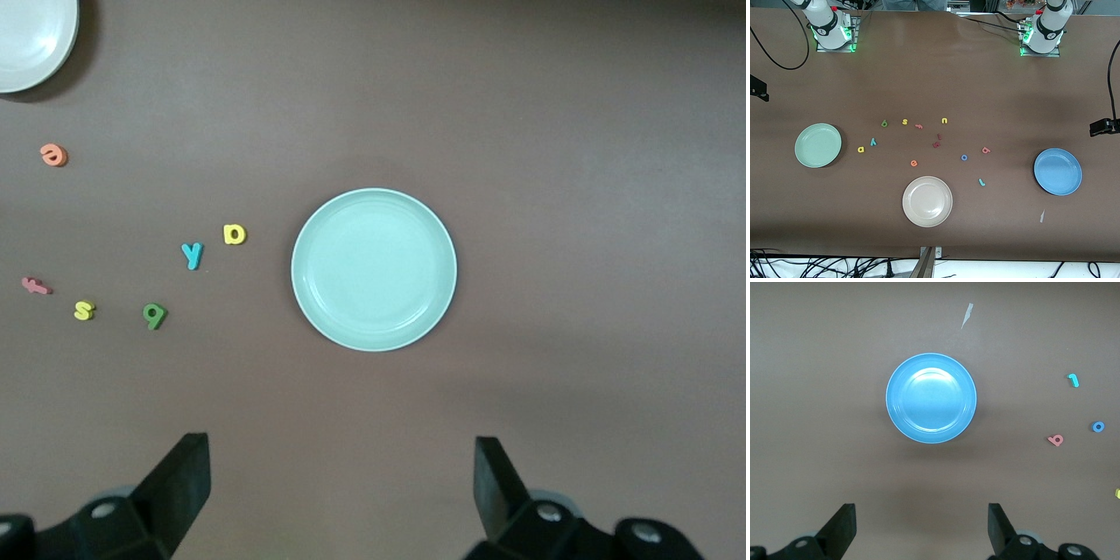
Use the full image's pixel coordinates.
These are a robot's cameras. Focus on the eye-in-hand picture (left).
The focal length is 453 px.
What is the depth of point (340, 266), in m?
0.561
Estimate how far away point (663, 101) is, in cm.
52.8
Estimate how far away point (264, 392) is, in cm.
59.9
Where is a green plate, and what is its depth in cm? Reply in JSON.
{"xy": [373, 269], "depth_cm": 56.1}
